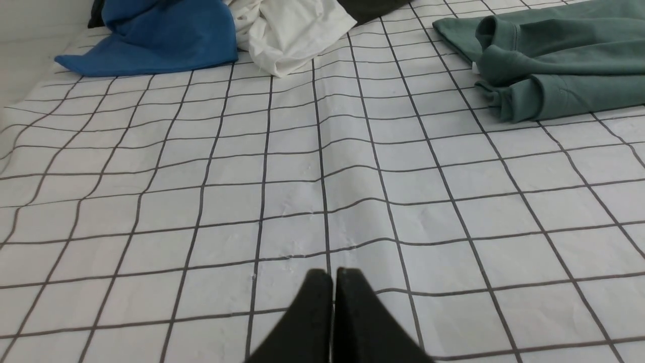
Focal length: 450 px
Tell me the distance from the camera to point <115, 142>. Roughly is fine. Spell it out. four hundred twenty-six millimetres
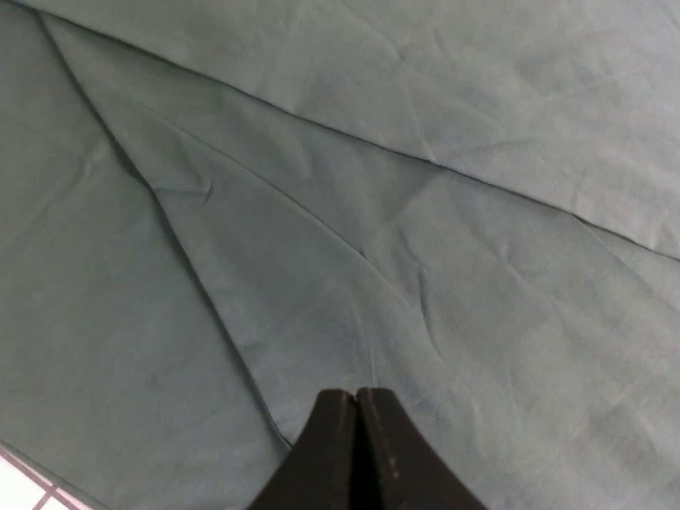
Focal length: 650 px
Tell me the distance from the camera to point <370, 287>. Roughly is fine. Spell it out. three hundred fifteen millimetres
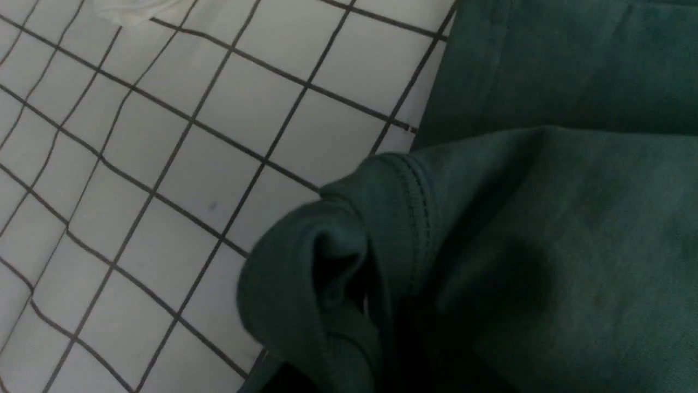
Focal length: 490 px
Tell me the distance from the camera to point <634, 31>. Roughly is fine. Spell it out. one hundred eighty-five millimetres
